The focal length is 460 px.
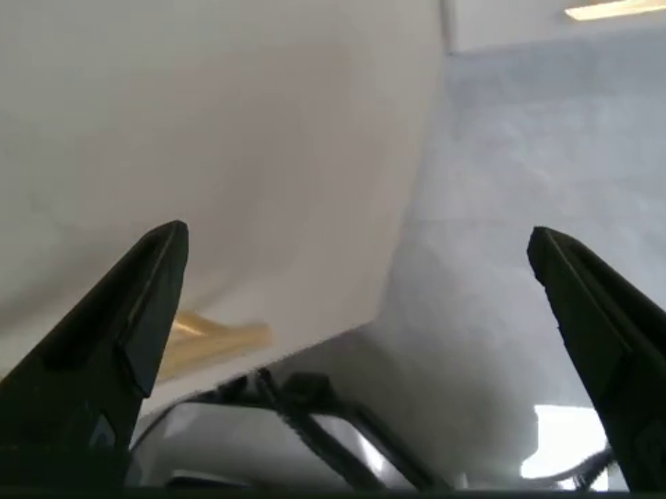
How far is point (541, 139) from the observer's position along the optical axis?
0.715 meters

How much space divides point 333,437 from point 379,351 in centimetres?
26.1

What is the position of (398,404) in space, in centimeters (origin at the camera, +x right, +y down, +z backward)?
(10.7, 25.4, -74.1)

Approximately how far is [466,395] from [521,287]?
0.189 metres

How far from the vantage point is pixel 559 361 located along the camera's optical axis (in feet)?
2.217

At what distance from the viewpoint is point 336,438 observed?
50.9 cm

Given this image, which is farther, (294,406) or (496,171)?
(496,171)

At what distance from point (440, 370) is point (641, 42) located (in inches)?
23.07

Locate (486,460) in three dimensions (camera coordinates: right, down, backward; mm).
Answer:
(236, 327, -696)

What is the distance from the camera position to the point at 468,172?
74.6cm

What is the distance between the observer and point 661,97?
2.195 feet

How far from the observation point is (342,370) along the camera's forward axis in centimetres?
77.4

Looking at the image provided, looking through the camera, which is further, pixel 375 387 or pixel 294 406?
pixel 375 387

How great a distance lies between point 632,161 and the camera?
0.674m

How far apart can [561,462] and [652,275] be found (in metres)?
0.305

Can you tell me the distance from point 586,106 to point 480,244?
10.51 inches

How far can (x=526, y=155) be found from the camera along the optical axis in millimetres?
719

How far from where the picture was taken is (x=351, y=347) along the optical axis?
2.530 ft

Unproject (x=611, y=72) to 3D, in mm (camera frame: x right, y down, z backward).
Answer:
(425, -270, -689)
